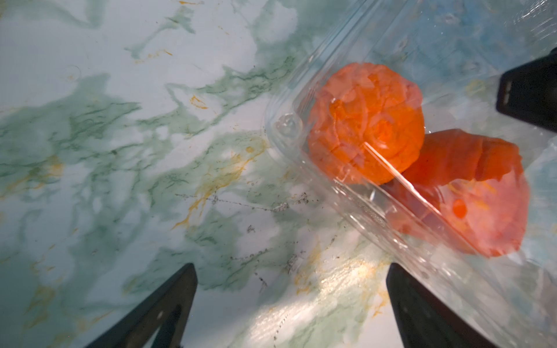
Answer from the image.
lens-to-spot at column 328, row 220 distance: 143 millimeters
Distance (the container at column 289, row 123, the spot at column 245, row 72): 49 millimeters
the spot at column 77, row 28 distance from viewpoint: 125 millimeters
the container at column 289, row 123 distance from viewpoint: 148 millimeters
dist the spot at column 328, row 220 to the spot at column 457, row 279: 120 millimeters
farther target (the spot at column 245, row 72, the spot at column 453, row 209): the spot at column 245, row 72
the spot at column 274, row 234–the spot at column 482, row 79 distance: 256 millimeters
